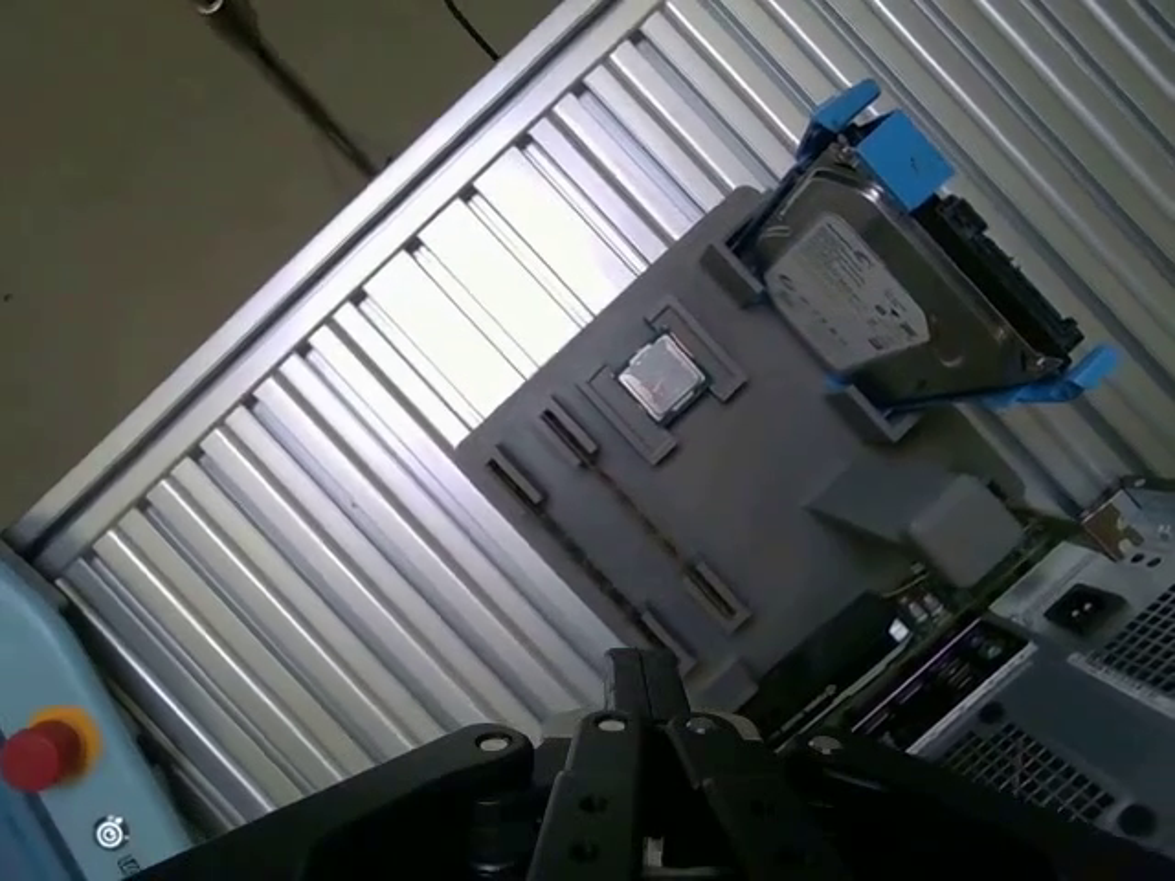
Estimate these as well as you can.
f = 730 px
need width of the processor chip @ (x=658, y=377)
I'd estimate 3.3 centimetres.
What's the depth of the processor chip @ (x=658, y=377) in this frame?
Close to 35.7 centimetres.
